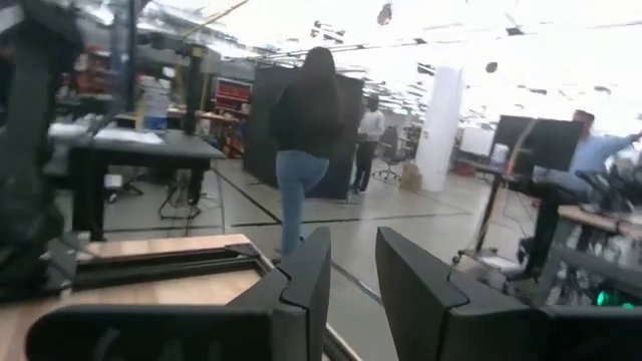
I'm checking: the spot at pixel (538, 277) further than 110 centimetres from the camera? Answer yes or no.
Yes.
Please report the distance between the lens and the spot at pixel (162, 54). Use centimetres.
124.6 centimetres or so.
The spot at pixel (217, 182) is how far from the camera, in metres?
4.370 metres or so.
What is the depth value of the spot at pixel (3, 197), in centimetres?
Maybe 41.9 centimetres.
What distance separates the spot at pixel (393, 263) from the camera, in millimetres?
86 millimetres.
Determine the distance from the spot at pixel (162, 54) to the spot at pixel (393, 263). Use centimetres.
The distance is about 142.1 centimetres.
